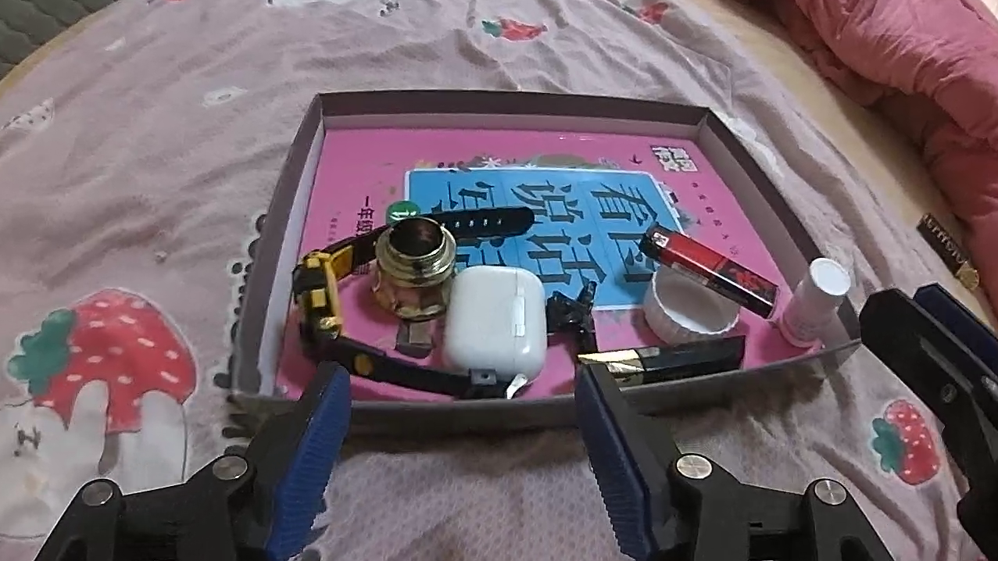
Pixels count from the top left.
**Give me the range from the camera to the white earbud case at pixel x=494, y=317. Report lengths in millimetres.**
Roughly 202 millimetres from the viewpoint.

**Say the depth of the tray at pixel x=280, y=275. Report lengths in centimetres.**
Approximately 22.3 centimetres.

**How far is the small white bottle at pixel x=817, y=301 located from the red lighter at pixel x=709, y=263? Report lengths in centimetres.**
Best guess: 6.3 centimetres.

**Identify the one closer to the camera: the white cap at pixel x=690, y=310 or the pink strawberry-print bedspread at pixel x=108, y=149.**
The nearer one is the white cap.

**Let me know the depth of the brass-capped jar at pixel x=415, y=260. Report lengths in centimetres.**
That's 20.7 centimetres.

